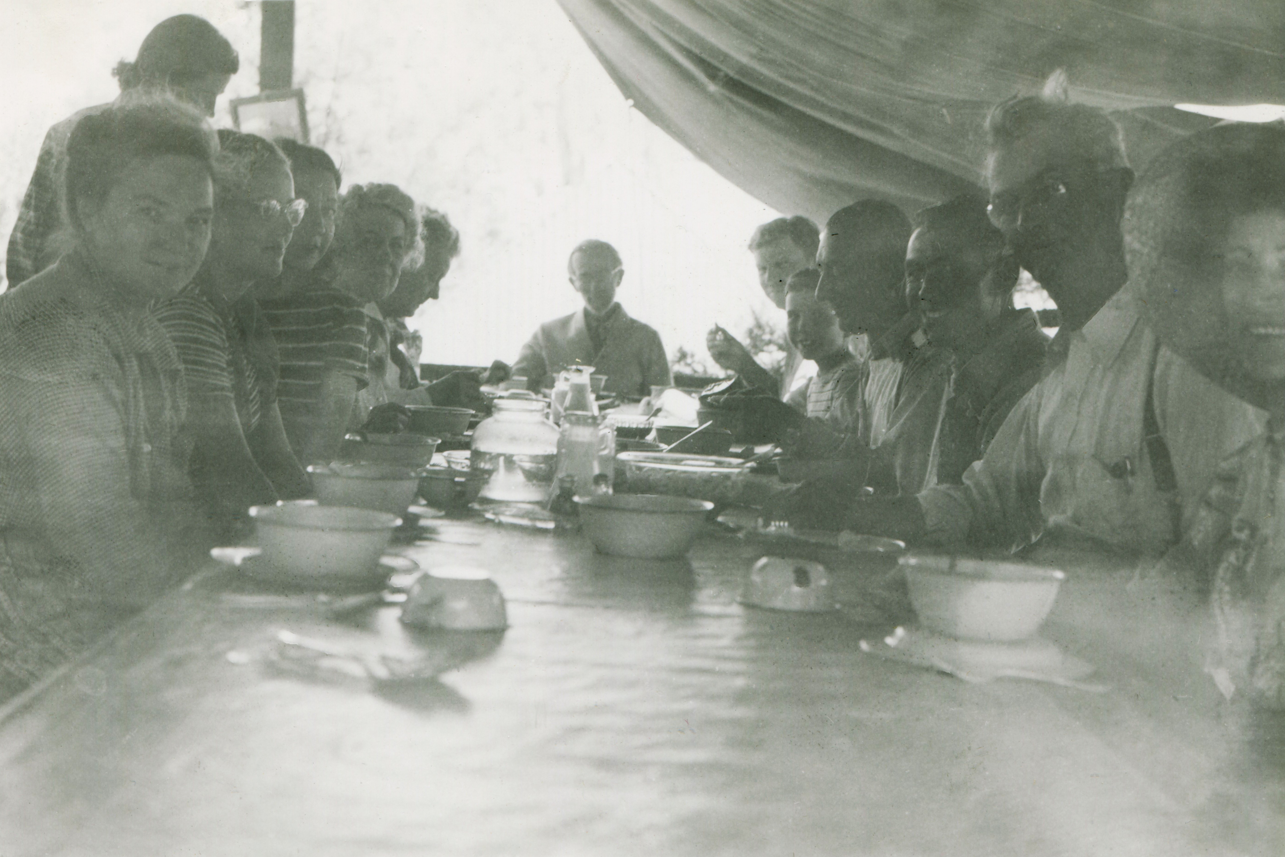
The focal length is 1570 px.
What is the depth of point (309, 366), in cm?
323.6
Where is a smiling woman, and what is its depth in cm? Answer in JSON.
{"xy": [55, 438], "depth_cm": 187.6}
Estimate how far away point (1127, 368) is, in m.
2.253
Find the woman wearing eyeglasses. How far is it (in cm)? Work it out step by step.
Location: (237, 337)
Edges: (228, 535), (246, 134)
Size in pixels = sqrt((246 - 228)^2 + (535 - 134)^2) = 401 px
True size: about 69.9 cm
Depth = focal length * true size / size in pixels = 1570 * 69.9 / 401 = 273.7 cm
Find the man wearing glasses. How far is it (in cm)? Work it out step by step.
Location: (1097, 369)
Edges: (1074, 104), (1079, 549)
Size in pixels = sqrt((1079 - 1074)^2 + (549 - 104)^2) = 445 px
True size: about 66.4 cm
Depth = focal length * true size / size in pixels = 1570 * 66.4 / 445 = 234.3 cm
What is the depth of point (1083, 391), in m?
2.321
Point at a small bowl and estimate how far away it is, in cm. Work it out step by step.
Location: (980, 597)
Edges: (906, 586), (1052, 604)
Size in pixels = sqrt((1052 - 906)^2 + (604 - 586)^2) = 147 px
True size: about 13.8 cm
Depth = focal length * true size / size in pixels = 1570 * 13.8 / 147 = 147.4 cm
